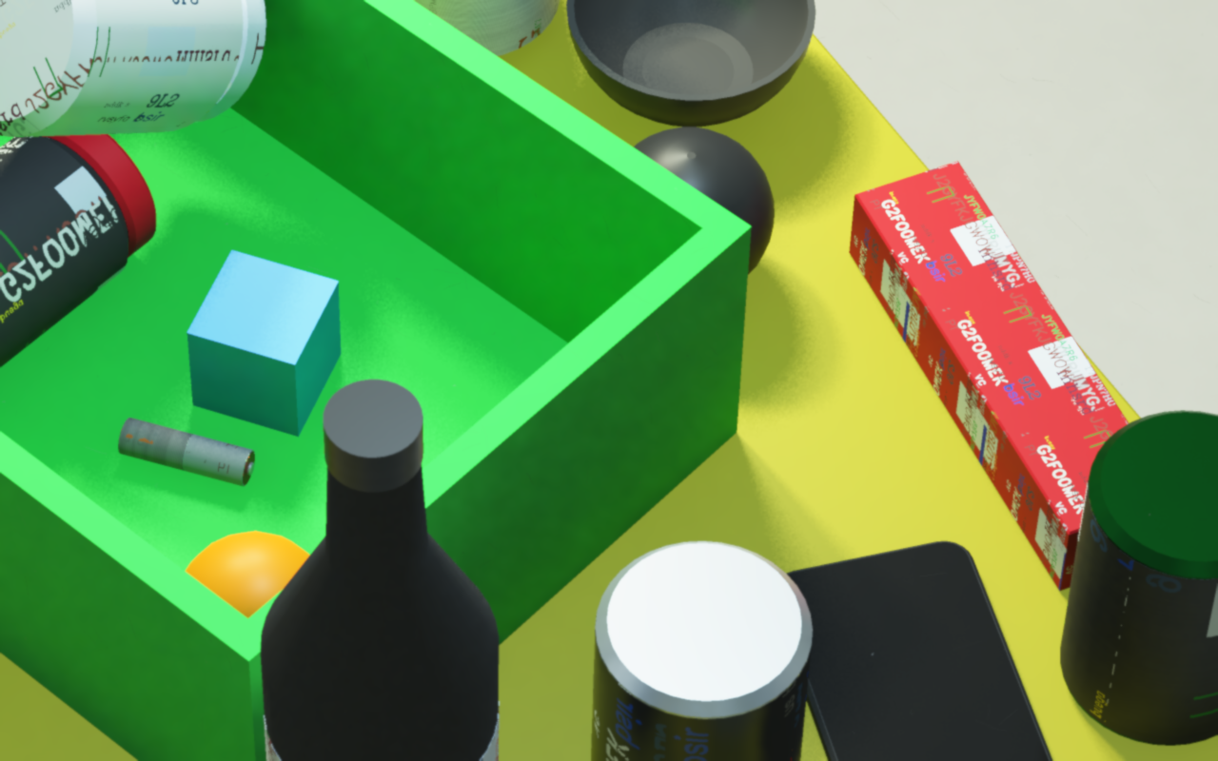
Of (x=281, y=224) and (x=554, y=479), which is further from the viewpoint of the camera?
(x=281, y=224)

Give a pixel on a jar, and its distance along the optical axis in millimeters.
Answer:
(64, 228), 1748 millimeters

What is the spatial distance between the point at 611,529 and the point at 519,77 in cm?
17.1

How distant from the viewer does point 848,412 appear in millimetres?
1776

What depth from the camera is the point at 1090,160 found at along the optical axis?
2.823m

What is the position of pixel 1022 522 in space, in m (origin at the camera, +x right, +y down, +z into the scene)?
(0.155, 0.053, 1.737)

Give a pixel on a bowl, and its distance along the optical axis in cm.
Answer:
[691,53], 188.6 cm

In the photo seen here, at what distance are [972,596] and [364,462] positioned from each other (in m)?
0.396

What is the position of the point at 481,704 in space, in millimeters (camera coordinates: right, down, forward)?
(-40, 103, 1468)

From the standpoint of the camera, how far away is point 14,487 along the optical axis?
5.240 ft

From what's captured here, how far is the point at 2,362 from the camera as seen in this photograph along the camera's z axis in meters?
1.750

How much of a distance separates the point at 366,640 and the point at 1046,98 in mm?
1484

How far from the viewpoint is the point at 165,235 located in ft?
5.973

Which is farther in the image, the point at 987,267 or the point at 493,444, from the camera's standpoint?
the point at 987,267

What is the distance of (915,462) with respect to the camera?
1761 millimetres

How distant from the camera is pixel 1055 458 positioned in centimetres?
171.8

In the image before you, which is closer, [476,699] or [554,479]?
[476,699]

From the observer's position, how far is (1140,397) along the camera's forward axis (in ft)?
8.882

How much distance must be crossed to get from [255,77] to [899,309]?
0.893 feet
